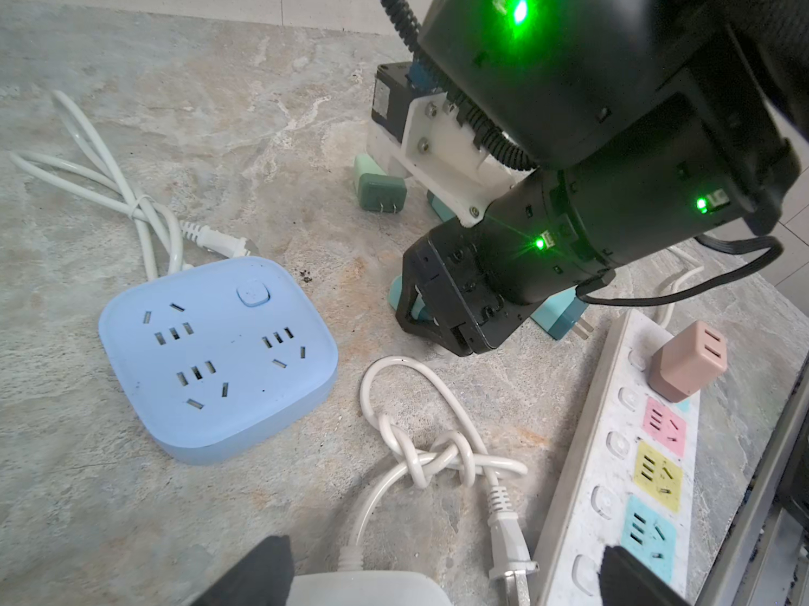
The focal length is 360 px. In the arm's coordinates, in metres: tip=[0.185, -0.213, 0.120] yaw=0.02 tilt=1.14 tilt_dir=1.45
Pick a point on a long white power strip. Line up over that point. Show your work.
Long white power strip: pixel (621, 502)
Where the gripper would land: (382, 594)
Error right in the image ≈ 0.141 m
Error up in the image ≈ 0.046 m
Image right, in the arm's axes = (cos(yaw), sin(yaw)) = (cos(0.02), sin(0.02)) = (1.000, 0.020)
Image up, in the arm's axes = (-sin(yaw), cos(yaw)) = (-0.020, 1.000)
Move = error right · image right + error up · image up = 0.141 · (1.000, 0.020) + 0.046 · (-0.020, 1.000) = (0.140, 0.049) m
Goal = tip + move = (0.185, -0.213) + (0.140, 0.049) = (0.325, -0.164) m
Distance to move = √(0.140² + 0.049²) = 0.148 m
Lined up already (within 0.02 m)? 0.148 ≥ 0.02, so no
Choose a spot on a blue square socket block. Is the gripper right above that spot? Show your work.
Blue square socket block: pixel (219, 346)
Where the gripper would land: (382, 594)
Error right in the image ≈ -0.097 m
Error up in the image ≈ 0.101 m
Image right, in the arm's axes = (cos(yaw), sin(yaw)) = (cos(0.02), sin(0.02)) = (1.000, 0.020)
Image up, in the arm's axes = (-sin(yaw), cos(yaw)) = (-0.020, 1.000)
Move = error right · image right + error up · image up = -0.097 · (1.000, 0.020) + 0.101 · (-0.020, 1.000) = (-0.099, 0.099) m
Goal = tip + move = (0.185, -0.213) + (-0.099, 0.099) = (0.086, -0.114) m
Distance to move = √((-0.099)² + 0.099²) = 0.140 m
Lined up (within 0.02 m)? 0.140 ≥ 0.02, so no
